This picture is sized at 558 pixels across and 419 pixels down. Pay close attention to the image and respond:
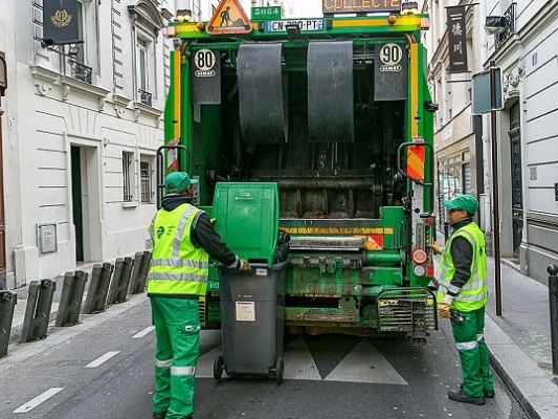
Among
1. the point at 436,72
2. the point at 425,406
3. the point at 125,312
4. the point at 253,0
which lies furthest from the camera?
the point at 253,0

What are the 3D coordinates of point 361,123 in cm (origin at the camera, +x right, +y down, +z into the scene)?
(91, -96, 659)

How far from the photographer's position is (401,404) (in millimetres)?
4584

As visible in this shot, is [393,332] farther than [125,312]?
No

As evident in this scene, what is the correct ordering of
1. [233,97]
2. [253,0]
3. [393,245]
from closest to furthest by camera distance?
[393,245]
[233,97]
[253,0]

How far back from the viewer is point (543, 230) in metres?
9.11

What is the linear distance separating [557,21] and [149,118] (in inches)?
428

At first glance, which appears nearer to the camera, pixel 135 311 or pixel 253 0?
pixel 135 311

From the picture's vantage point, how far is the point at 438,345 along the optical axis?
642cm

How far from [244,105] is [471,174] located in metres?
11.8

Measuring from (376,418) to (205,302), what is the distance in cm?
182

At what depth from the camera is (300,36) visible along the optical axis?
222 inches

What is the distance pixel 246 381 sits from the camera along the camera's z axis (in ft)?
16.9

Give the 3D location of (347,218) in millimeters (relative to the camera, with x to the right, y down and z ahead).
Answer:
(678, 89, 5946)

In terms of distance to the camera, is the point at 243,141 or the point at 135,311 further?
the point at 135,311

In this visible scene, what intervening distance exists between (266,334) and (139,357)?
71.6 inches

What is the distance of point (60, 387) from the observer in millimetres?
5225

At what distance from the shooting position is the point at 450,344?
21.2 ft

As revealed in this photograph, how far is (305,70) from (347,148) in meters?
1.10

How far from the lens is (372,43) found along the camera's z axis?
18.1 feet

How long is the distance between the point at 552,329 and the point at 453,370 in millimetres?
1058

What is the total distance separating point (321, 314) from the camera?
17.3ft

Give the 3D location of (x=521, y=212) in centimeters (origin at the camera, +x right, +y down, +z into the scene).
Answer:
(458, 5, 1109)
